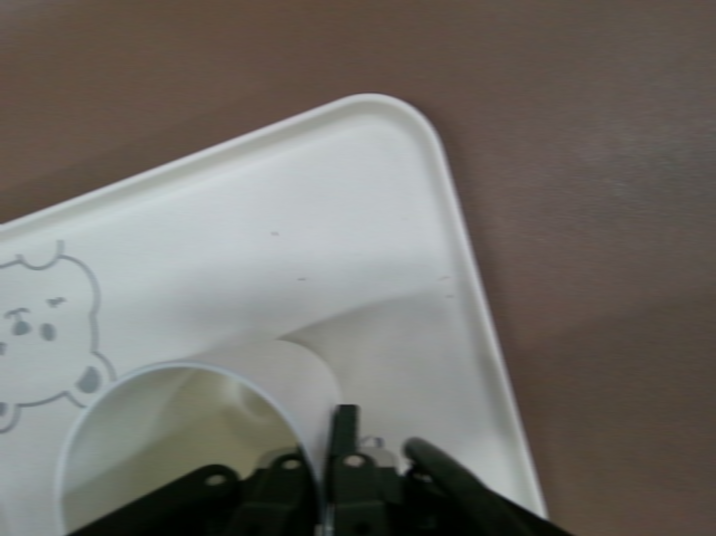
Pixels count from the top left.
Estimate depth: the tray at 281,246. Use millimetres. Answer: About 202 millimeters
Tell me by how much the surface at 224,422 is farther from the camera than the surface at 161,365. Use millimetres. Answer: About 69 millimeters
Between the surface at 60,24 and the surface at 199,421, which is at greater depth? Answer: The surface at 60,24
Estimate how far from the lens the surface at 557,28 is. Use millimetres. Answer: About 180 millimeters
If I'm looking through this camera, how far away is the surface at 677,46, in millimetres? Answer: About 173 millimeters
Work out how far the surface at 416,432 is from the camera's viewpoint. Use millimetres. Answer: About 196 millimeters
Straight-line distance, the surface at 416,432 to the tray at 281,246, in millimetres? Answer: About 106 millimeters
